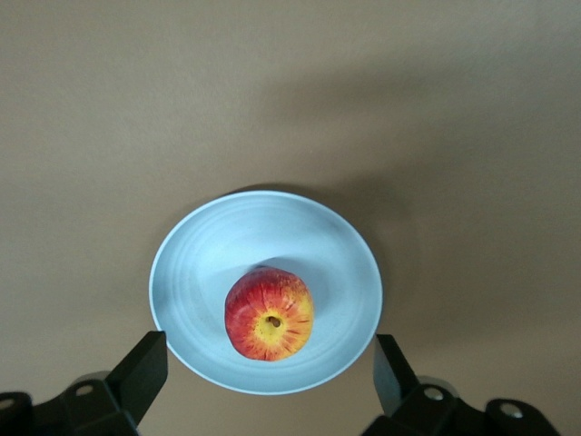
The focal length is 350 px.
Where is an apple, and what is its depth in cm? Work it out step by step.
Pixel: (269, 317)
Edge pixels: (266, 360), (271, 267)
Span in pixels = sqrt((271 - 266)^2 + (360 - 267)^2) = 93 px
Real span: about 7.0 cm
Distance from the camera = focal length * real span / span in pixels = 350 * 7.0 / 93 = 26.3 cm
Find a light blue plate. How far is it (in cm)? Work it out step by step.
Pixel: (245, 231)
Edge pixels: (150, 292), (381, 292)
Span in pixels = 381 - 150 = 231 px
Real span: about 19.8 cm
Distance from the camera = focal length * real span / span in pixels = 350 * 19.8 / 231 = 30.0 cm
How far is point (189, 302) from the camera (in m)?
0.322
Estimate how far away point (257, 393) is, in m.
0.331
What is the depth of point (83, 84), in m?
0.272
